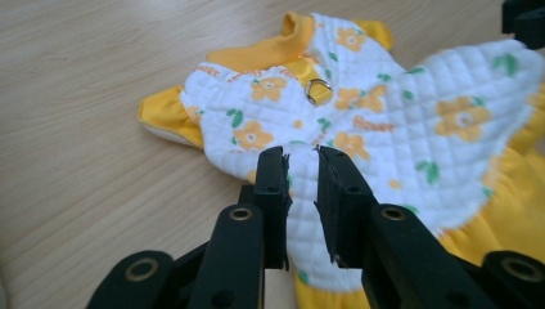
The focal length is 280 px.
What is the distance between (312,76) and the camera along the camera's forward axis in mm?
232

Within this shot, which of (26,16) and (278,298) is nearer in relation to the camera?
(278,298)

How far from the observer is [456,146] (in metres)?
0.173

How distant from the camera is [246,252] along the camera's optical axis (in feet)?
0.192

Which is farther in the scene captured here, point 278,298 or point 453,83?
point 453,83

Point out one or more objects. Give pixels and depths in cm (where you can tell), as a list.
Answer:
- white quilted fabric (302, 213): 14.6 cm
- small metal ring (318, 90)

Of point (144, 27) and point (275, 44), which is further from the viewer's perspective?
point (144, 27)

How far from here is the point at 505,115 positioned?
173mm

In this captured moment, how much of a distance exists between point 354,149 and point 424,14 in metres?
0.247

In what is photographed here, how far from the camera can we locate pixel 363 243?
0.256 ft

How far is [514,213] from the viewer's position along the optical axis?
158mm

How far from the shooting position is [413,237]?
61mm

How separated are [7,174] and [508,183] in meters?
0.329

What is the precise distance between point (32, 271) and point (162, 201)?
79 mm

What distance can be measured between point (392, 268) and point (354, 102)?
0.173 m

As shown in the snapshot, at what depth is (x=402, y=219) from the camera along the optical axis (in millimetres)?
68

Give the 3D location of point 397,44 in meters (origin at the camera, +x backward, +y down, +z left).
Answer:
(-0.291, -0.116, -0.131)

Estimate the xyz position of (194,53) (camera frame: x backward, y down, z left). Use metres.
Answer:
(-0.272, -0.099, 0.076)
